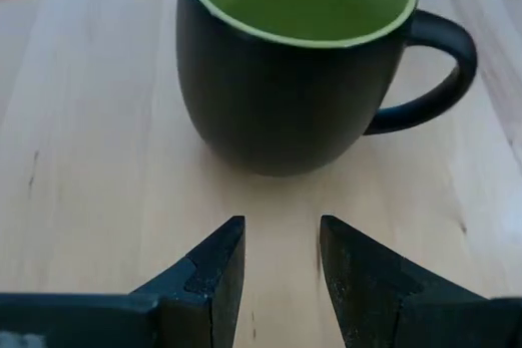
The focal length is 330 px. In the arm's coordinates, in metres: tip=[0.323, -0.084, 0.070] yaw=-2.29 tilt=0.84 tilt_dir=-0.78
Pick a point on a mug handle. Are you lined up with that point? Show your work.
Mug handle: pixel (439, 33)
Spot straight below the gripper: (262, 269)
Offset right in the picture ≈ 0.063 m
Offset up in the picture ≈ 0.072 m
Picture right, in the arm's axes = (cos(yaw), sin(yaw)) = (cos(-2.29), sin(-2.29)) = (-0.659, -0.752)
Picture up, in the arm's axes = (-sin(yaw), cos(yaw)) = (0.752, -0.659)
Move = offset right × picture right + offset up × picture up = 0.063 × (-0.659, -0.752) + 0.072 × (0.752, -0.659) = (0.013, -0.095) m
New position = tip + move = (0.323, -0.084) + (0.013, -0.095) = (0.336, -0.179) m
Length of the move = √(0.013² + (-0.095)²) = 0.096 m
Lined up (within 0.02 m)? 0.096 ≥ 0.02, so no
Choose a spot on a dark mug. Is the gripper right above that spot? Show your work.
Dark mug: pixel (290, 50)
Spot straight below the gripper: (262, 269)
Offset right in the picture ≈ 0.000 m
Offset up in the picture ≈ 0.045 m
Picture right, in the arm's axes = (cos(yaw), sin(yaw)) = (cos(-2.29), sin(-2.29)) = (-0.659, -0.752)
Picture up, in the arm's axes = (-sin(yaw), cos(yaw)) = (0.752, -0.659)
Move = offset right × picture right + offset up × picture up = 0.000 × (-0.659, -0.752) + 0.045 × (0.752, -0.659) = (0.034, -0.030) m
New position = tip + move = (0.323, -0.084) + (0.034, -0.030) = (0.357, -0.114) m
Length of the move = √(0.034² + (-0.030)²) = 0.045 m
Lined up (within 0.02 m)? 0.045 ≥ 0.02, so no
